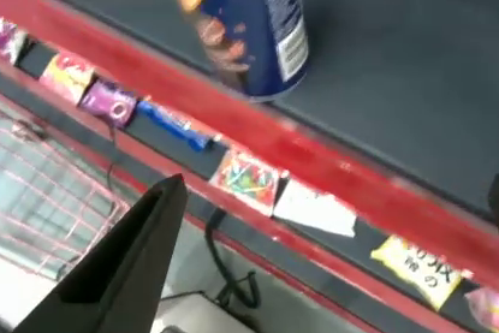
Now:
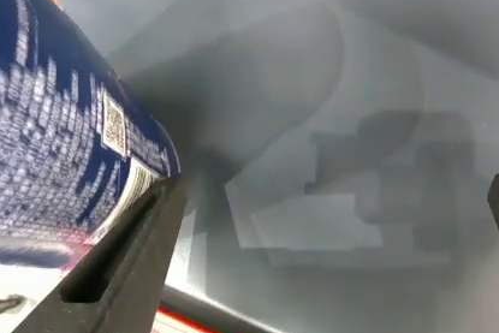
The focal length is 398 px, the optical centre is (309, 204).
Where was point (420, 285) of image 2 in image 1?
[426, 114]
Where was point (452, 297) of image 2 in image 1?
[447, 122]
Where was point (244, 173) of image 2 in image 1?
[323, 50]
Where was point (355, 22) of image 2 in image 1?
out of view
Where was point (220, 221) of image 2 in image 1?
[307, 73]
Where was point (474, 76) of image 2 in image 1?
[476, 2]
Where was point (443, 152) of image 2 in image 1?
[449, 43]
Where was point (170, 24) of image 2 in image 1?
out of view
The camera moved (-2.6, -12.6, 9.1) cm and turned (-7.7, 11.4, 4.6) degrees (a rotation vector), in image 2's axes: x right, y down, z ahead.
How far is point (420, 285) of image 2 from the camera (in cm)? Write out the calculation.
In image 1: (426, 114)
Lens distortion: small
Without the rotation = (426, 114) rotated by (7.7, -11.4, -4.6) degrees = (337, 54)
Parallax in y = 54 - 285 = -231 px
Pixels from centre = 54 - 204 = -150 px
Depth = (focal length * move down - pixels from centre * move ahead) / parallax = (398 * (-12.6) - (-150) * 9.1) / (-231) = (-5014.8 - (-1365)) / (-231) = -3649.8 / (-231) = 15.8 cm
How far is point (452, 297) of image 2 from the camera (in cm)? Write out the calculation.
In image 1: (447, 122)
Lens distortion: small
Without the rotation = (447, 122) rotated by (7.7, -11.4, -4.6) degrees = (358, 62)
Parallax in y = 62 - 297 = -235 px
Pixels from centre = 62 - 204 = -142 px
Depth = (focal length * move down - pixels from centre * move ahead) / parallax = (398 * (-12.6) - (-142) * 9.1) / (-235) = (-5014.8 - (-1292.2)) / (-235) = -3722.6 / (-235) = 15.8 cm
